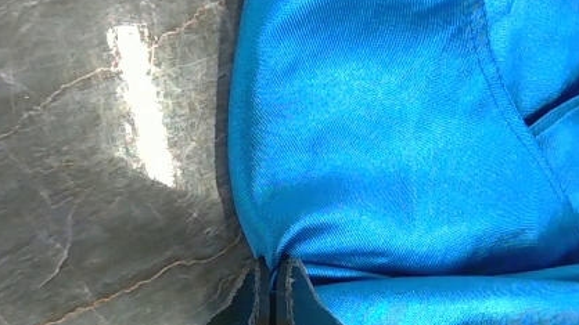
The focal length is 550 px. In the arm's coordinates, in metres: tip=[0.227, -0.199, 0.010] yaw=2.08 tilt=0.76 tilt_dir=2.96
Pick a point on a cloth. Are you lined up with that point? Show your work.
Cloth: at (474, 91)
Where the gripper would land if lowered straight down: (267, 266)
Offset right in the image ≈ 0.076 m
Offset up in the image ≈ 0.044 m
Image right, in the arm's axes = (cos(yaw), sin(yaw)) = (cos(2.08), sin(2.08)) = (-0.487, 0.873)
Image up, in the arm's axes = (-sin(yaw), cos(yaw)) = (-0.873, -0.487)
Move = offset right · image right + offset up · image up = 0.076 · (-0.487, 0.873) + 0.044 · (-0.873, -0.487) = (-0.075, 0.045) m
New position = tip + move = (0.227, -0.199) + (-0.075, 0.045) = (0.152, -0.154) m
Length of the move = √((-0.075)² + 0.045²) = 0.087 m
Lined up (within 0.02 m)? 0.087 ≥ 0.02, so no
